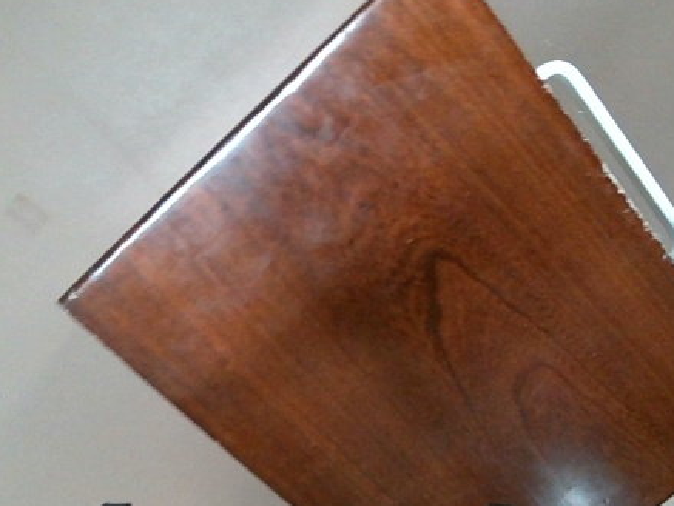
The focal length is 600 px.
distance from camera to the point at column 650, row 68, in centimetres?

51.7 cm

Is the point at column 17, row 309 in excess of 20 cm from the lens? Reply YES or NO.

YES

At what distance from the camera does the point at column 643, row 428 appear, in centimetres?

34.6 cm

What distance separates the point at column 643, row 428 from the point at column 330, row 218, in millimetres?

227 mm

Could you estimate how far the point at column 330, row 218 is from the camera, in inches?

12.0 in

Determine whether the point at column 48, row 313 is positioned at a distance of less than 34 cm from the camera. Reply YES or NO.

NO

